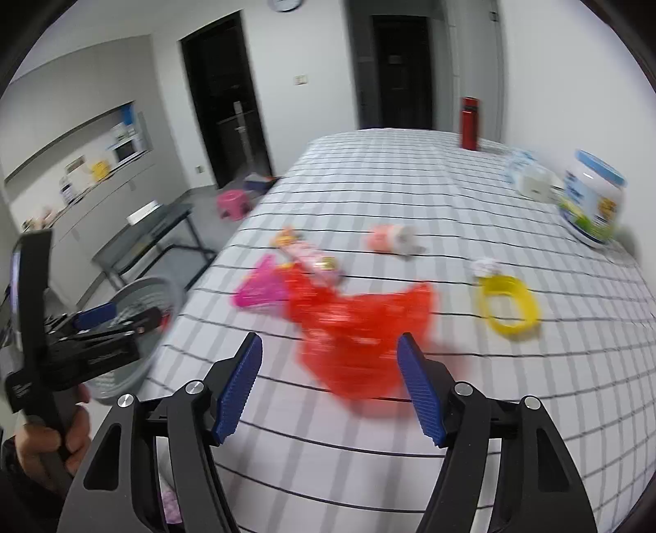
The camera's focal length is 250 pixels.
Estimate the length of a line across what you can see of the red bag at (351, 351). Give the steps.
Actual size ≈ 7.7 cm
Edges: (346, 398), (358, 295)
Apparent size = √((358 - 346)² + (398 - 295)²) = 104 px
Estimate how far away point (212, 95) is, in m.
2.113
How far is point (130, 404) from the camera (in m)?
0.057
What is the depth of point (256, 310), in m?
0.276
